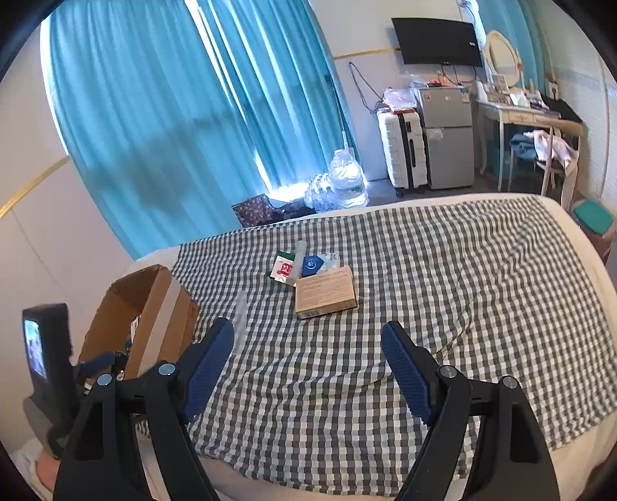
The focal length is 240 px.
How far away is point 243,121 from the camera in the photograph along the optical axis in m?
1.831

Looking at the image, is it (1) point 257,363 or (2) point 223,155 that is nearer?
(1) point 257,363

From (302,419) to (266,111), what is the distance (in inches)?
86.70

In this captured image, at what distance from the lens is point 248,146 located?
1.932m

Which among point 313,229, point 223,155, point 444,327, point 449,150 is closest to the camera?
point 444,327

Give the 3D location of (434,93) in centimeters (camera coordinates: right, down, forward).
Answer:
(83.5, -109.8, 113.5)

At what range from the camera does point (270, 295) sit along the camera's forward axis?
0.476m

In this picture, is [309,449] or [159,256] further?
[159,256]

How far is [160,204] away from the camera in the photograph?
1010mm

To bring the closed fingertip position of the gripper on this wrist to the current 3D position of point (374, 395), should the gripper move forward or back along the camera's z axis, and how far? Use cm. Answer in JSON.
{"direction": "forward", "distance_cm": 14.5}

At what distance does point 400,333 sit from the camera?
10.1 centimetres

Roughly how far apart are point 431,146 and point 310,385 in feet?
5.502

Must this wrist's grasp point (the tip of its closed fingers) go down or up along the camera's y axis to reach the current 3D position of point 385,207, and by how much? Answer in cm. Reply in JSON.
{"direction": "up", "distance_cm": 16.2}

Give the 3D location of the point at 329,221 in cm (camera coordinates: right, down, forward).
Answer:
(4.7, -8.5, 54.5)

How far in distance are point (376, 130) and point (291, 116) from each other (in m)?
0.752

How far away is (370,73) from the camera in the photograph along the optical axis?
55.22 inches

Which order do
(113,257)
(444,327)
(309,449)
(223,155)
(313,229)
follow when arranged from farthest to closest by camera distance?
(223,155)
(113,257)
(313,229)
(444,327)
(309,449)

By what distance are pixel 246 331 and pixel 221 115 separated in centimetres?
182.4

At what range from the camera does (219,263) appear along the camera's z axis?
0.594m

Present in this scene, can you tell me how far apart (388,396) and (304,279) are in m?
0.250

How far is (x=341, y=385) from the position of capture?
0.293m

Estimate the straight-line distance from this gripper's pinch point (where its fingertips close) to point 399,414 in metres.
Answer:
0.235

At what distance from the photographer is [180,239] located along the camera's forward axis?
1.134 metres

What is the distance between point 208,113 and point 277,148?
0.767 m

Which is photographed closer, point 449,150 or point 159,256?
point 159,256

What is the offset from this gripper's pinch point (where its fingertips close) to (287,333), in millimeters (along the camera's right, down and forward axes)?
(-37, 95, 267)

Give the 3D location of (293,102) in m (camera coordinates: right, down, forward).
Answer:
(-0.135, -1.341, 1.732)
